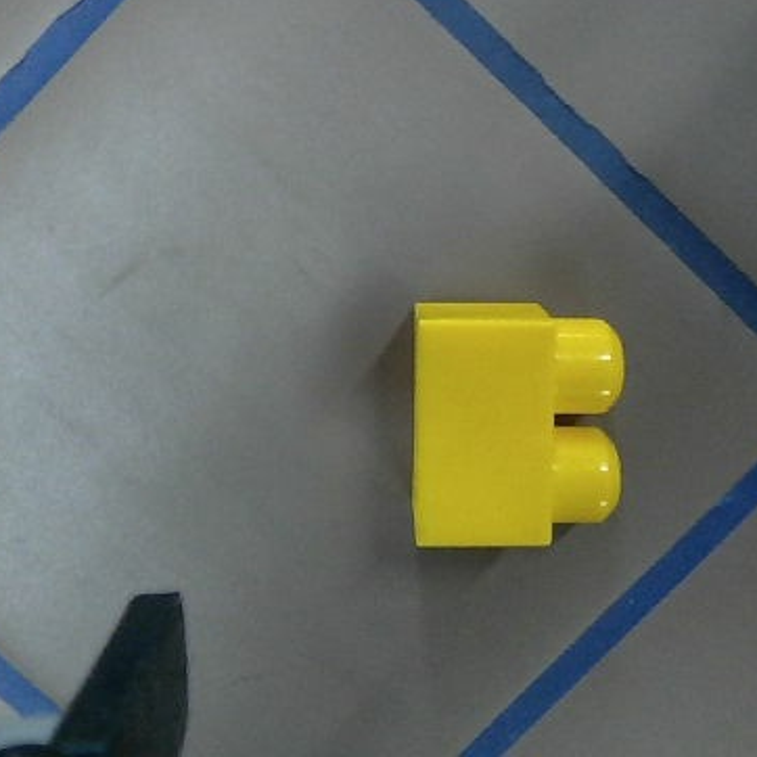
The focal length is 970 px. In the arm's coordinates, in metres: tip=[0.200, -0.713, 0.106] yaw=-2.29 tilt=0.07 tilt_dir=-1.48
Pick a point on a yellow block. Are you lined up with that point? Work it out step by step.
Yellow block: pixel (502, 473)
Where the gripper would land: (444, 450)
Error right in the picture ~ 0.016 m
Error up in the picture ~ -0.007 m
Picture right, in the arm's axes = (cos(yaw), sin(yaw)) = (cos(-2.29), sin(-2.29)) = (-0.659, -0.752)
Picture up, in the arm's axes = (-sin(yaw), cos(yaw)) = (0.752, -0.659)
Move = error right * picture right + error up * picture up = 0.016 * (-0.659, -0.752) + (-0.007) * (0.752, -0.659) = (-0.016, -0.007) m
Target = tip + move = (0.200, -0.713) + (-0.016, -0.007) = (0.184, -0.720) m
Length of the move = sqrt((-0.016)**2 + (-0.007)**2) = 0.017 m
Lined up (within 0.02 m)? 0.017 < 0.02, so yes
